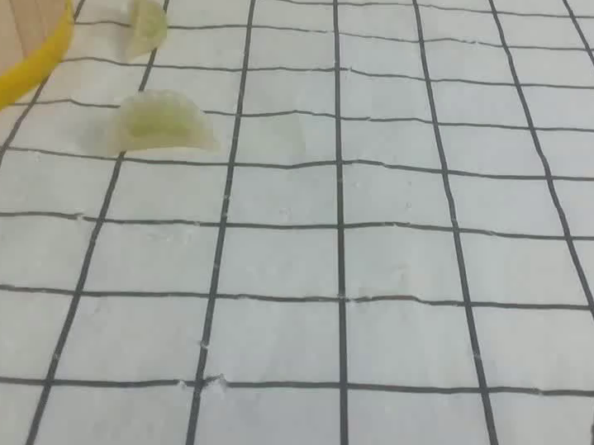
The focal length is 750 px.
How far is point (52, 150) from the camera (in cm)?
33.4
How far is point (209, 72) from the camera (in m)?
0.390
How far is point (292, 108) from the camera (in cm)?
37.1
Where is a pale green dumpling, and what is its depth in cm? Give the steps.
Pixel: (158, 122)
Edge pixels: (105, 123), (206, 118)
Size in pixels = √((206 − 105)² + (123 − 118)²) = 101 px
Physical size ≈ 4.6 cm
Distance from the camera = focal length × physical size ÷ size in pixels = 750 × 4.6 ÷ 101 = 34.2 cm
